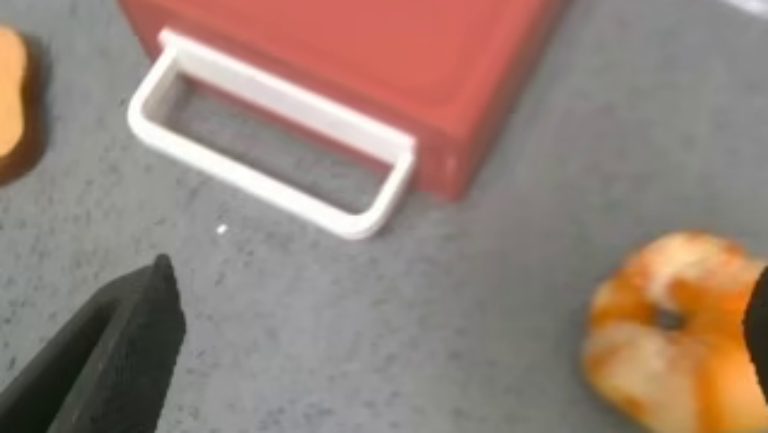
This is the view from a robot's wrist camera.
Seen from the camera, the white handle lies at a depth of 16.3 in.
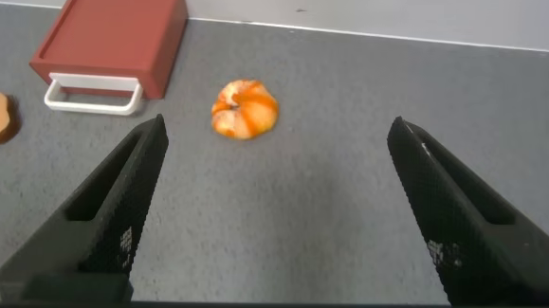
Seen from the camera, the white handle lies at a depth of 19.6 in.
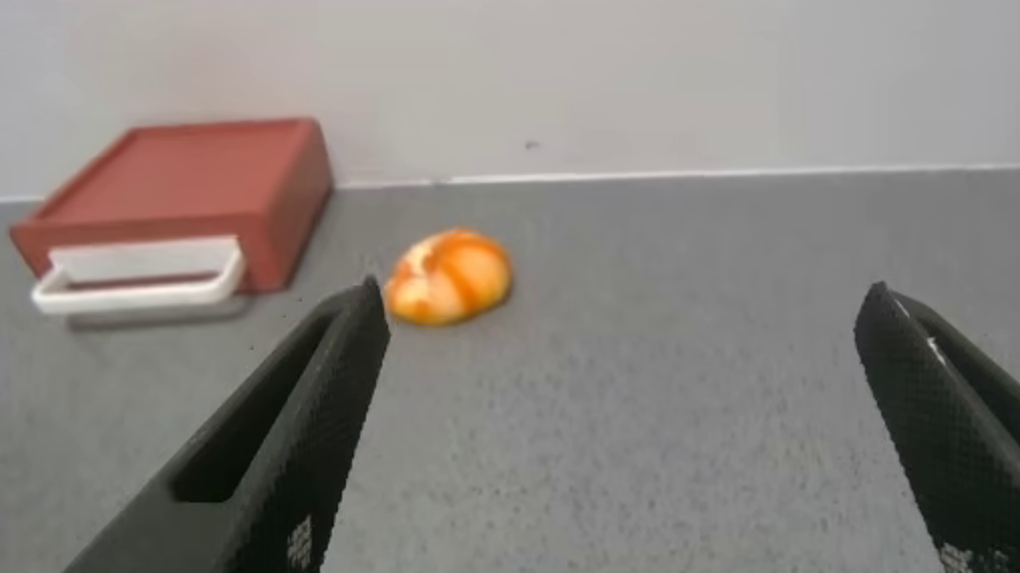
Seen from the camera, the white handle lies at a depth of 21.0 in.
